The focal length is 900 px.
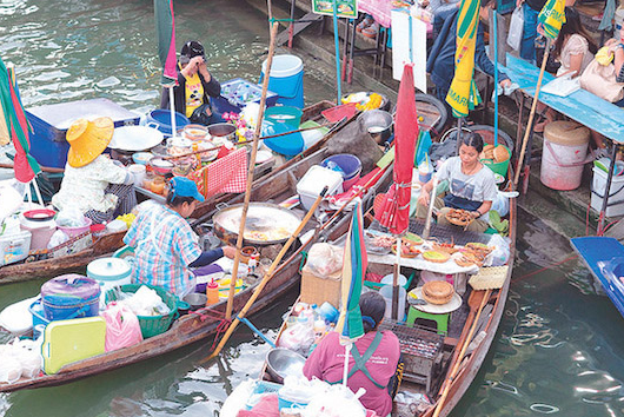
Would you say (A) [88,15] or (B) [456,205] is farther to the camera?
(A) [88,15]

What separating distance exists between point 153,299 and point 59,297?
2.50 ft

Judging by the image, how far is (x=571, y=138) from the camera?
8.85m

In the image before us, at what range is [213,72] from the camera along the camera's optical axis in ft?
40.8

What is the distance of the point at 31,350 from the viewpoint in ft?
22.2

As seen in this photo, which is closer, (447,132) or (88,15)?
(447,132)

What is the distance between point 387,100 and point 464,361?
14.0 feet

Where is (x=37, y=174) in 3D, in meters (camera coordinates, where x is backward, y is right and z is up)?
(-8.32, -2.53, 0.31)

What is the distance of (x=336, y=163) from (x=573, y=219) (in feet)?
7.97

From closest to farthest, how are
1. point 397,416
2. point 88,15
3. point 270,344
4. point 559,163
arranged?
point 397,416, point 270,344, point 559,163, point 88,15

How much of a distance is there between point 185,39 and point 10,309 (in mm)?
7175

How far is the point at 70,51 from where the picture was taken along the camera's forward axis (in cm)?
1284

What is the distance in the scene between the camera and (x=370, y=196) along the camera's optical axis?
337 inches

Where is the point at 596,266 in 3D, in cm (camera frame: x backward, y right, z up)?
(-782, 246, -50)

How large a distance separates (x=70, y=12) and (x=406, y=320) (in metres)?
9.19

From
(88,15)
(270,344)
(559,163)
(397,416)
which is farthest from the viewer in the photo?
(88,15)

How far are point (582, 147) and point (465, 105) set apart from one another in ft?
4.15

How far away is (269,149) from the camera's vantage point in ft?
31.1

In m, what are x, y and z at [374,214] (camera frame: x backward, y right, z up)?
(-7.59, 0.53, -0.05)

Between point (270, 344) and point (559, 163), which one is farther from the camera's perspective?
point (559, 163)

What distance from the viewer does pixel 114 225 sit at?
8.24m

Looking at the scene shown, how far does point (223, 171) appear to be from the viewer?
8.67m

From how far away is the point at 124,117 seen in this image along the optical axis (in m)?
9.36
